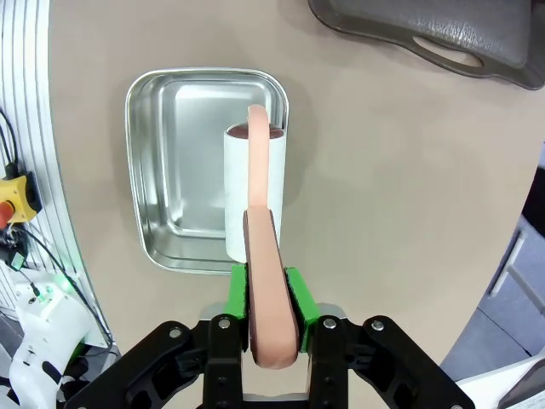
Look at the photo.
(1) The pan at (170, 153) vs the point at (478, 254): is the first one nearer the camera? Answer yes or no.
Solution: Yes
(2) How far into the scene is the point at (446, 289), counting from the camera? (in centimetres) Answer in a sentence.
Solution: The range from the camera to the point at (446, 289) is 39.2 centimetres.
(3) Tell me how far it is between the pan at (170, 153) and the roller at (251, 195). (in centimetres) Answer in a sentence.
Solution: A straight line from the pan at (170, 153) to the roller at (251, 195) would be 14.5 centimetres long.
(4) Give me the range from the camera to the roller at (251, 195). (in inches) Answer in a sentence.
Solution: Looking through the camera, the roller at (251, 195) is about 7.3 inches away.
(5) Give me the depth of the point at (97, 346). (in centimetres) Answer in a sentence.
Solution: Relative to the camera, the point at (97, 346) sits at a depth of 64.3 centimetres.
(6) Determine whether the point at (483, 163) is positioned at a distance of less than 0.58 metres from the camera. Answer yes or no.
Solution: Yes
